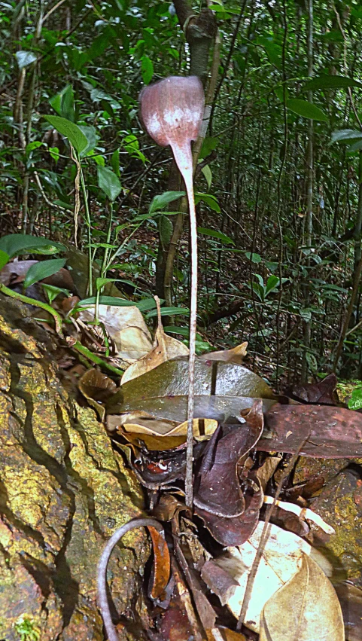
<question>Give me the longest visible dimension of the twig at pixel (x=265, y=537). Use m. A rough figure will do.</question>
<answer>0.10 m</answer>
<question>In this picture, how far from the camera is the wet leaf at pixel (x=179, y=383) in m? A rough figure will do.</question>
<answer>0.40 m</answer>
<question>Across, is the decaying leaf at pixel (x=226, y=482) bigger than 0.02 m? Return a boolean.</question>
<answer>True</answer>
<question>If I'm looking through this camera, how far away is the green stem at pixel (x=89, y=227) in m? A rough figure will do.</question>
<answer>0.52 m</answer>
